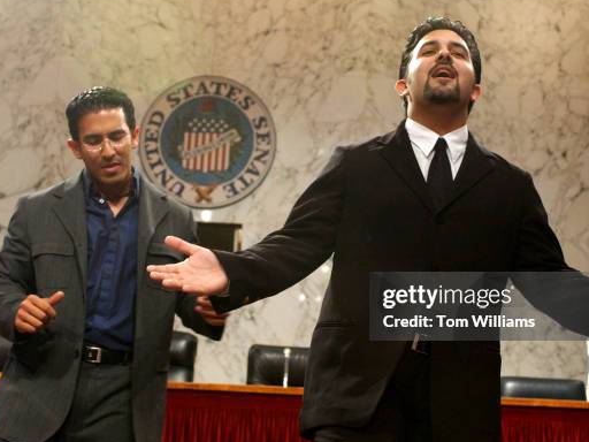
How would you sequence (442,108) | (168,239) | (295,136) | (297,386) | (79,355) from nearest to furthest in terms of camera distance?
(168,239) < (442,108) < (79,355) < (297,386) < (295,136)

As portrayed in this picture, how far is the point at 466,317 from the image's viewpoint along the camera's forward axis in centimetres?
170

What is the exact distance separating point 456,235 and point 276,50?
472cm

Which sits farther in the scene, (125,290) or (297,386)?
(297,386)

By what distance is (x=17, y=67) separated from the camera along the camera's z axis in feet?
20.6

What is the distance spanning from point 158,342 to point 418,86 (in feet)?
3.61

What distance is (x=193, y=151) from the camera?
610cm

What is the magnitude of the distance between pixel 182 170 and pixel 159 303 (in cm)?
383

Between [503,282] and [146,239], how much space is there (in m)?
1.15

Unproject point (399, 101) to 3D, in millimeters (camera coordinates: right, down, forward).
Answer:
(852, -963, 6095)

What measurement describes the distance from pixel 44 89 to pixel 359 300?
206 inches

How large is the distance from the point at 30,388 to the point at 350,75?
442cm

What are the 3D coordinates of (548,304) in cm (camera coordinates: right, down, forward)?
(62, 20, 182)

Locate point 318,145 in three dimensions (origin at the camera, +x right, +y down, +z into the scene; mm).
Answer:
(190, -606, 6064)

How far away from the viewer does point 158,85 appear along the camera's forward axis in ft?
20.4

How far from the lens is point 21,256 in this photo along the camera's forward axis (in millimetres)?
2364

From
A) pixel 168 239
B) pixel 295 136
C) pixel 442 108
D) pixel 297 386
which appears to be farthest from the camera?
pixel 295 136

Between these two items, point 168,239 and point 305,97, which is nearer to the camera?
point 168,239

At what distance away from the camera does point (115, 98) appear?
2649mm

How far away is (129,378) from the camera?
2.25 meters

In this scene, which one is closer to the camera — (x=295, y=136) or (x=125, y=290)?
(x=125, y=290)

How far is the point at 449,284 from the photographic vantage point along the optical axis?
169cm

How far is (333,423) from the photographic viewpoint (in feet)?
5.29
